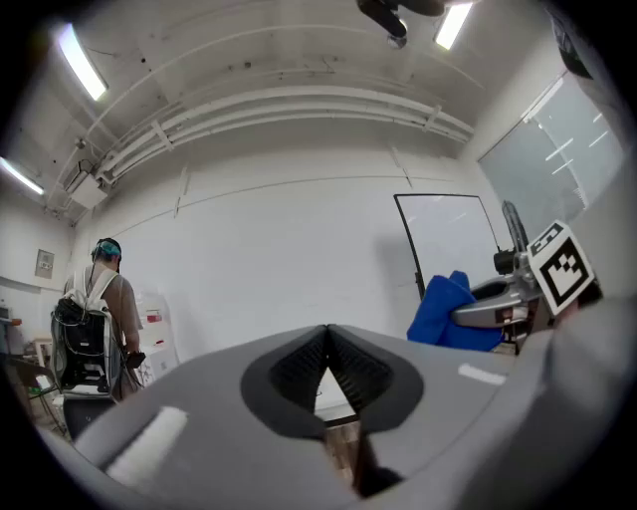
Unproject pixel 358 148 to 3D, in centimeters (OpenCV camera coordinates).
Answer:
(42.9, -116.9, 145.2)

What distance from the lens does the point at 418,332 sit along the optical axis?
0.182 meters

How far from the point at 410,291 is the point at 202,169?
94.77 inches

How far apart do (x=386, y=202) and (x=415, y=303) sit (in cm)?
91.4

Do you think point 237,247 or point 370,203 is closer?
point 237,247

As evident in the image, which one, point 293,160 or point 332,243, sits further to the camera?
point 293,160

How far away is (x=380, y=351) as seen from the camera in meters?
0.068

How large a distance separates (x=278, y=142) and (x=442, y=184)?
197.1cm

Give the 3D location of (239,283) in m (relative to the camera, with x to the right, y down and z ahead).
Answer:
(-0.612, 0.229, 1.038)

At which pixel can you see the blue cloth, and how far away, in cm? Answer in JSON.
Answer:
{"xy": [432, 310], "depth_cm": 17.5}

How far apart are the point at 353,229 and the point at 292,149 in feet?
3.568

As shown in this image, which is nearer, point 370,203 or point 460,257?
point 460,257

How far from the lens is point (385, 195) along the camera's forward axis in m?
1.294

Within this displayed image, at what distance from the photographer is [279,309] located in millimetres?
1011

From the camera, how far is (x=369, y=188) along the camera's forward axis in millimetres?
1300

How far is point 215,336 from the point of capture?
92.5 cm

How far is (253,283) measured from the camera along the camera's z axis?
104.4 cm

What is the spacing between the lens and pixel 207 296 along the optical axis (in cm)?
99.6
